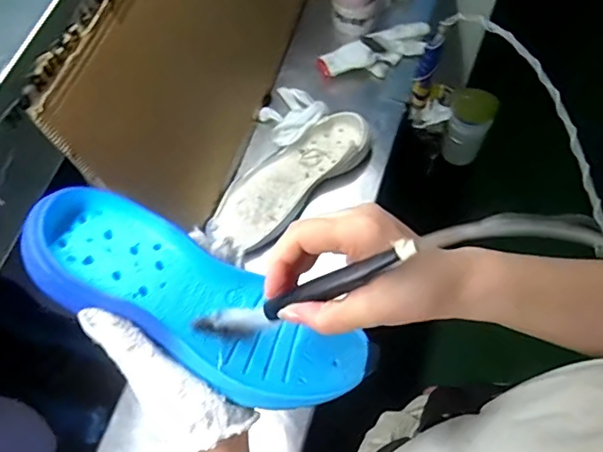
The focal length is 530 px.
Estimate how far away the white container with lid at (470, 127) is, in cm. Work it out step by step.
Edge pixels: (480, 89), (452, 164)
Physical size: about 13.9 cm
Size in the image = sqrt((480 - 452)^2 + (164 - 89)^2) = 80 px
Distance from the camera = focal length * physical size / size in the image = 530 * 13.9 / 80 = 92.1 cm
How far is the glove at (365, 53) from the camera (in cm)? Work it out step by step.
Edge pixels: (319, 71), (430, 29)
Physical size: about 19.1 cm
Size in the image = sqrt((430 - 319)^2 + (71 - 29)^2) = 119 px
Distance from the camera = focal length * physical size / size in the image = 530 * 19.1 / 119 = 85.1 cm
